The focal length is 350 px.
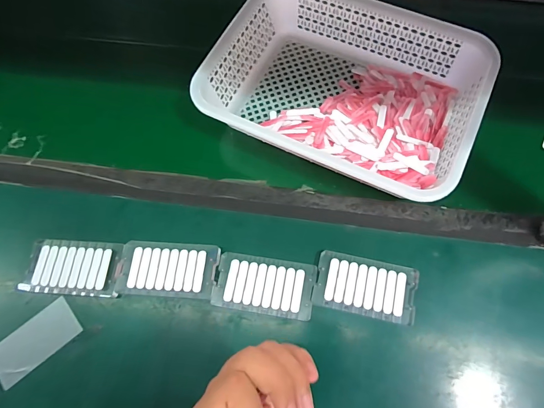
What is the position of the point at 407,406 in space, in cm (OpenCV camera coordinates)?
(15.3, 22.8, 37.9)

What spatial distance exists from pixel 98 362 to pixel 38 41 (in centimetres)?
66.1

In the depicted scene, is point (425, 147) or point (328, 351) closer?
point (328, 351)

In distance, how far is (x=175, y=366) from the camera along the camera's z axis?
1.400 feet

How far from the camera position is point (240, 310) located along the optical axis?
42.7 centimetres

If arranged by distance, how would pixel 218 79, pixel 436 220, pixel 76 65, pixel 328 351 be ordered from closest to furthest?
pixel 328 351
pixel 436 220
pixel 218 79
pixel 76 65

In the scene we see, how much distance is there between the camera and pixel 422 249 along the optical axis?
1.402 feet

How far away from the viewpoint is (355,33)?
532 mm

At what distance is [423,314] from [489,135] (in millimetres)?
296

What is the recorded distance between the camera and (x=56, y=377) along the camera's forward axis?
1.444ft

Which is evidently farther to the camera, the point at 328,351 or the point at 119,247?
the point at 119,247

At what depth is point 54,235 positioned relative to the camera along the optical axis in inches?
20.00

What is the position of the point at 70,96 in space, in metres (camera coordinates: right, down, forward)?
(-0.454, -0.245, 0.835)

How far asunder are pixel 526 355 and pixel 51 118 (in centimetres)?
96.6

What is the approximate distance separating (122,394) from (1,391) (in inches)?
5.55

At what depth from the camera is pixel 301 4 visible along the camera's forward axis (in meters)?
0.54

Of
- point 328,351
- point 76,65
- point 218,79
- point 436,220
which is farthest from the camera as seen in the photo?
point 76,65

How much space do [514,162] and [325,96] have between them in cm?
29.7

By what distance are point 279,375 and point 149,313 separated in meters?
0.27

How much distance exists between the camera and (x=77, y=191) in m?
0.52

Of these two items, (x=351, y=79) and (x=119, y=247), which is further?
(x=351, y=79)

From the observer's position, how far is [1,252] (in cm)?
50.4

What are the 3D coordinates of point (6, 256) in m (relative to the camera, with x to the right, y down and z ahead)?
(-0.354, 0.070, 0.500)
